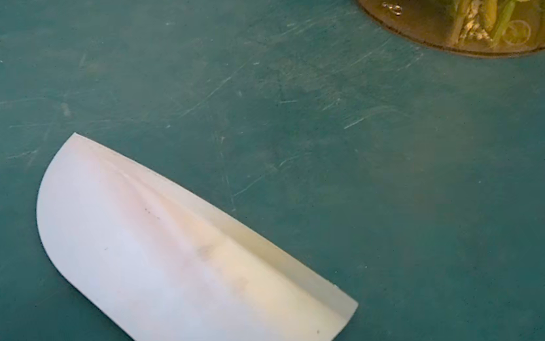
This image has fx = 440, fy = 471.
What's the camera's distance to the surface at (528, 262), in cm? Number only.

19.5

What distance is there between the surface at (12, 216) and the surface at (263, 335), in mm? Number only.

119

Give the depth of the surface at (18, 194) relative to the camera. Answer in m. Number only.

0.187

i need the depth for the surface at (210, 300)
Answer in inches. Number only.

6.2

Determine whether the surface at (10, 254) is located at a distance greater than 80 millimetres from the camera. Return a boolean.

true

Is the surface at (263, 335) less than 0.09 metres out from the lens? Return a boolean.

false

